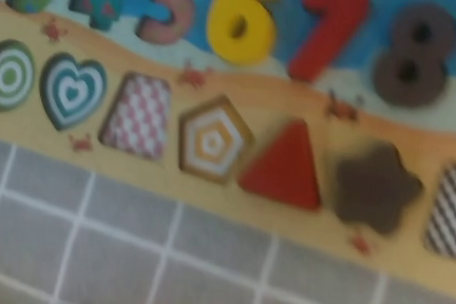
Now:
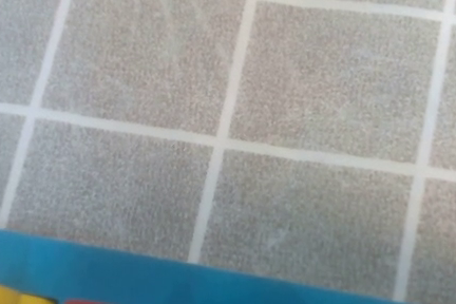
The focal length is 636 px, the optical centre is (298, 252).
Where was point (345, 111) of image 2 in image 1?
out of view
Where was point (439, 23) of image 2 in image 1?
out of view
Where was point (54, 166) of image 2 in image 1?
out of view
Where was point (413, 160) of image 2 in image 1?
out of view
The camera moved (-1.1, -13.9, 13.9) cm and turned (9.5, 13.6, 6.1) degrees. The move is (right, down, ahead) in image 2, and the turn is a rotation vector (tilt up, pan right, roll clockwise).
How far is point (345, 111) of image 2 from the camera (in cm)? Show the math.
Match in image 1: out of view, so can't triangulate
Depth ≈ 16.0 cm
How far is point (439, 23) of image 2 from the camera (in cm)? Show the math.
Match in image 1: out of view, so can't triangulate
Depth ≈ 16.2 cm
